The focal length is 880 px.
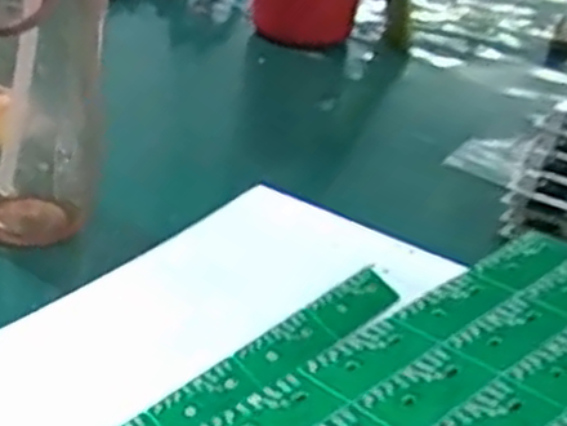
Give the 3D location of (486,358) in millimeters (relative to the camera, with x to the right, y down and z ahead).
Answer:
(61, 47, 304)

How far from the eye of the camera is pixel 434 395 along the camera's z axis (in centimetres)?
28.1

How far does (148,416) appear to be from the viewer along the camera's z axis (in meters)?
0.29

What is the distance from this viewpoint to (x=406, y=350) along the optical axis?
0.30 meters

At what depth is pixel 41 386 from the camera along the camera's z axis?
440 millimetres

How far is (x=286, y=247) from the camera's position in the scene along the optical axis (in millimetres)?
431

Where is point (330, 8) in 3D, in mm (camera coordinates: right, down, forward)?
(40, -216, 1031)

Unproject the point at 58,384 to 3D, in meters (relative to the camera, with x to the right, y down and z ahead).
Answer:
(-0.114, 0.088, 0.439)

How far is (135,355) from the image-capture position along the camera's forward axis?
0.43 m

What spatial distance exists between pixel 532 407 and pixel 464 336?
0.04 m

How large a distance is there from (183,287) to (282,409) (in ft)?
0.57

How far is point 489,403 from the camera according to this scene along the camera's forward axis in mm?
282

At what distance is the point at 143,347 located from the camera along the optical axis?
0.43 m

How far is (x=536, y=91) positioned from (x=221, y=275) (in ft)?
1.14

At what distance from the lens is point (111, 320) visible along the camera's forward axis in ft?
1.41
